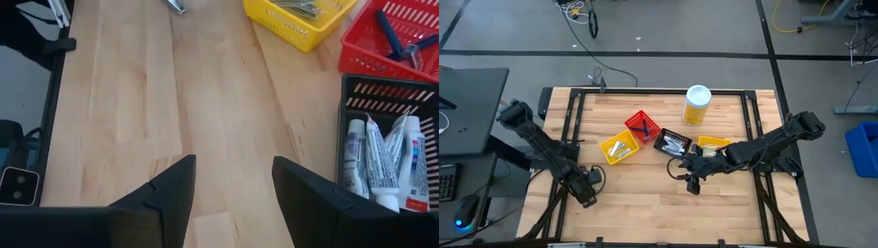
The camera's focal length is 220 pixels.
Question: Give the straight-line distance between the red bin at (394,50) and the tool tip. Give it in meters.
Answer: 0.306

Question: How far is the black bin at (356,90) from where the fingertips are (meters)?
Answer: 0.211

